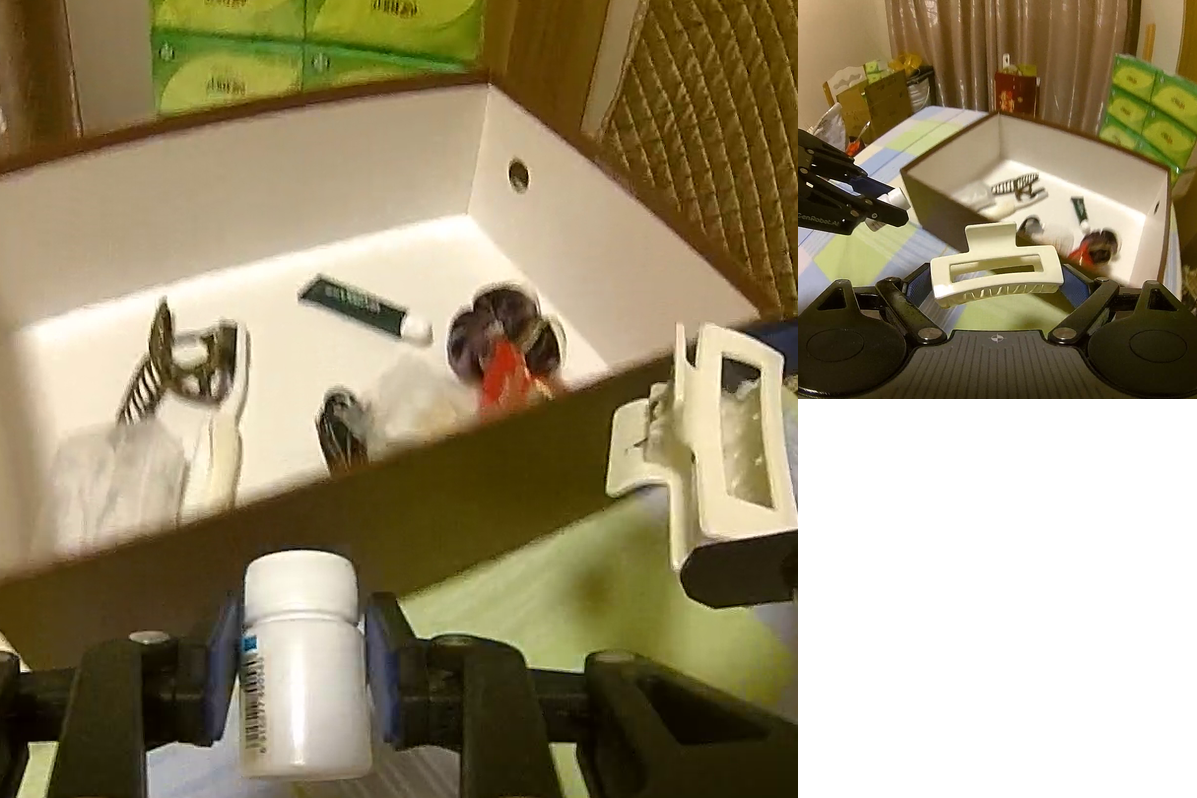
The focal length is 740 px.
The small white pill bottle near column 302, row 680 vs the striped clip near column 182, row 364: is the first one nearer the camera?
yes

Please tell me the depth of the brown box near column 220, row 529 as seen from the camera.
22.5 centimeters

how about the dark tube near column 361, row 305, is it farther than 110 centimeters from the camera
no

How far off is the small white pill bottle near column 302, row 680 from the brown box near column 220, row 529?
11.6 centimeters

How much distance separates the camera from the quilted chair near column 774, row 127?
80.4 centimeters

